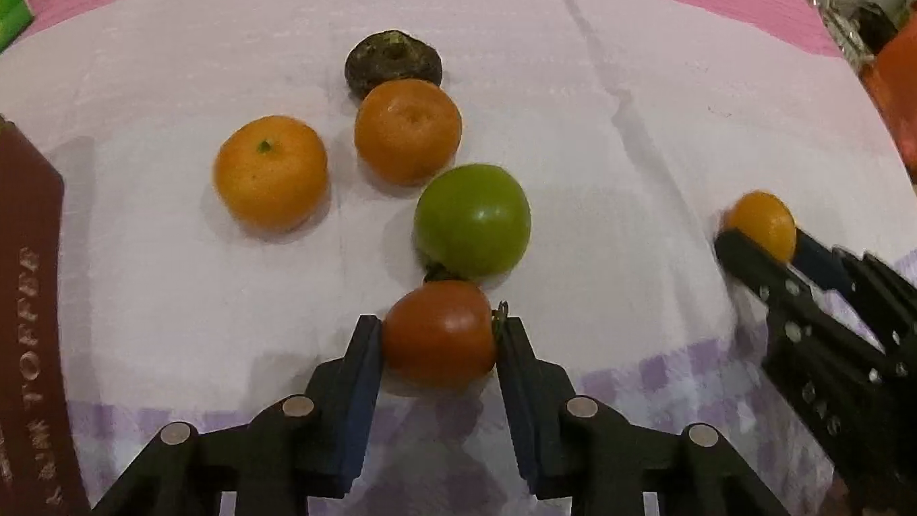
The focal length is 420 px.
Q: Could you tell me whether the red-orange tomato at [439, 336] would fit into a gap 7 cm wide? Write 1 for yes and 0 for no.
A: 1
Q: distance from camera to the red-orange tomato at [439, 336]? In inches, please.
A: 4.2 in
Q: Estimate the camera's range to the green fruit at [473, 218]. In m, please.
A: 0.118 m
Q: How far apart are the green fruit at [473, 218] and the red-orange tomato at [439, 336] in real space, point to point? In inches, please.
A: 1.4 in
